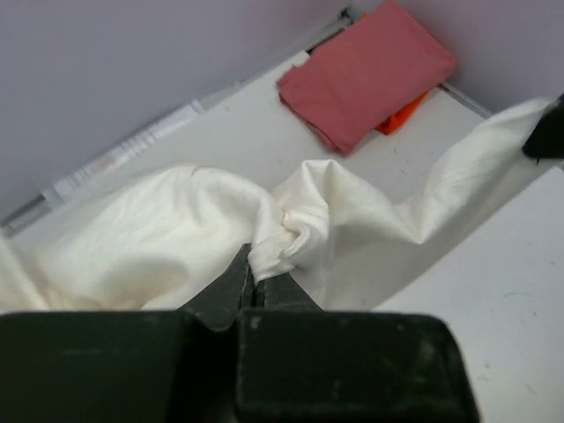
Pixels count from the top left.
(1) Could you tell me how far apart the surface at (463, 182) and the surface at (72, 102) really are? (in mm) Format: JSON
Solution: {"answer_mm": 553}
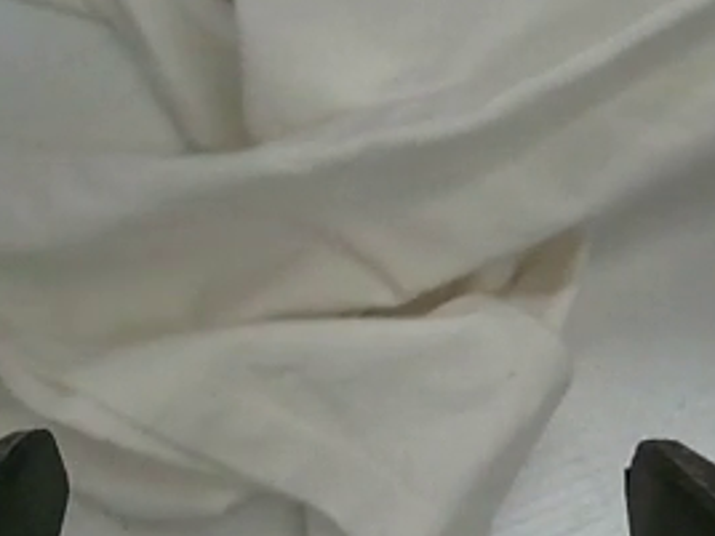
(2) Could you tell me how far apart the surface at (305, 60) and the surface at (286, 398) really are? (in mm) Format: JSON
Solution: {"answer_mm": 92}
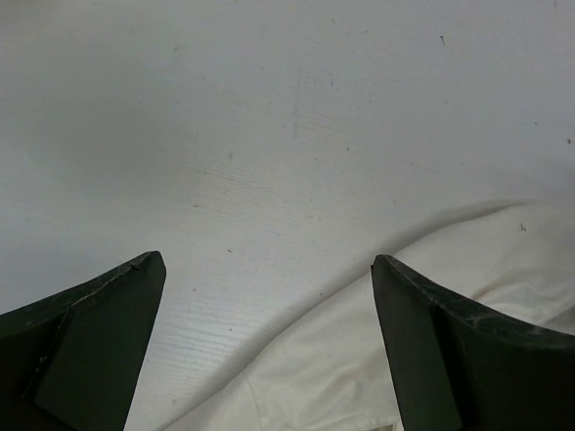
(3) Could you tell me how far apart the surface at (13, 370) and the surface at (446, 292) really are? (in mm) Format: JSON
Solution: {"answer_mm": 99}
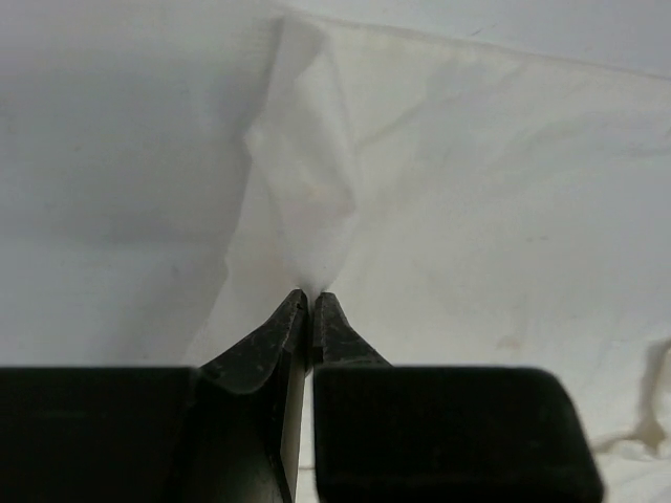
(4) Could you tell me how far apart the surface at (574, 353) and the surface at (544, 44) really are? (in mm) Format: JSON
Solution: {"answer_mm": 191}
